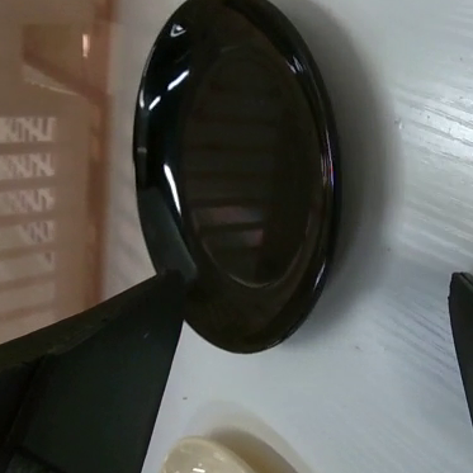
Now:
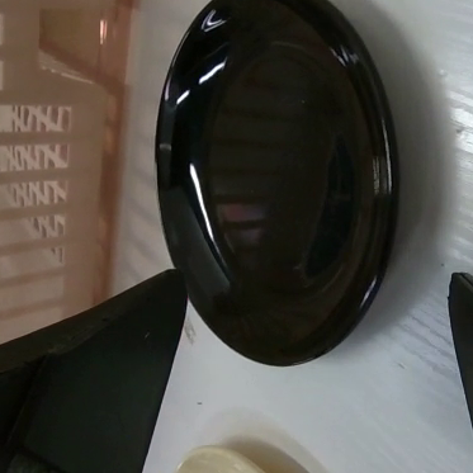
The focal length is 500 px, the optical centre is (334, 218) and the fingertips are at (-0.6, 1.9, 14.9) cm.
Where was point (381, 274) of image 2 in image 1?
[330, 261]
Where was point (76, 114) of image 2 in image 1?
[61, 124]
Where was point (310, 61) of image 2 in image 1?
[263, 64]
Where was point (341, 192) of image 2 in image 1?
[297, 189]
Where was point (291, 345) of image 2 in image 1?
[254, 333]
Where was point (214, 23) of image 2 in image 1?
[179, 31]
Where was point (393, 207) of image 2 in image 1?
[337, 199]
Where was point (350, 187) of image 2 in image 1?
[303, 184]
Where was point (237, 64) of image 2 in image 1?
[201, 70]
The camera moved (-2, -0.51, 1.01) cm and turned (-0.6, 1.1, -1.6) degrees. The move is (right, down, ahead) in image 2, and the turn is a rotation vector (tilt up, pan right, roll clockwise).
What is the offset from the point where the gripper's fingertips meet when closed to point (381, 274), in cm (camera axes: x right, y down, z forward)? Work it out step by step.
Match in image 1: (330, 261)
Lens distortion: small
Without the rotation = (330, 261) rotated by (0.6, -1.1, 1.6) degrees = (319, 255)
Disparity in x = 319 − 381 = -62 px
Pixels from centre = 319 − 334 = -15 px
Depth = (focal length × move right − pixels from centre × move ahead) / disparity = (500 × (-2) − (-15) × 1.01) / (-62) = (-1000 − (-15.15)) / (-62) = -984.85 / (-62) = 15.9 cm
Right of the camera = (x − centre x) × depth / focal length = (381 − 334) × 15.9 / 500 = 1.5 cm
Down from the camera = (y − centre y) × depth / focal length = (274 − 218) × 15.9 / 500 = 1.8 cm
Offset = (right, down, depth) − fingertips = (1.5, 1.8, 15.9) − (-0.6, 1.9, 14.9) = (2.1, -0.1, 1.0) cm
Is that point where the fingertips would close? maybe
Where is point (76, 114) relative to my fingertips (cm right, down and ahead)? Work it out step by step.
Match in image 1: (61, 124)
Lens distortion: small
Without the rotation = (61, 124) rotated by (0.6, -1.1, 1.6) degrees = (51, 110)
Disparity in x = 51 − 76 = -25 px
Pixels from centre = 51 − 334 = -283 px
Depth = (focal length × move right − pixels from centre × move ahead) / disparity = (500 × (-2) − (-283) × 1.01) / (-25) = (-1000 − (-285.83)) / (-25) = -714.17 / (-25) = 28.6 cm
Right of the camera ≈ -14.9 cm
Down from the camera ≈ -6.0 cm
Offset = (right, down, depth) − fingertips = (-14.9, -6.0, 28.6) − (-0.6, 1.9, 14.9) = (-14.3, -7.9, 13.7) cm
Is that point where the fingertips would close? no
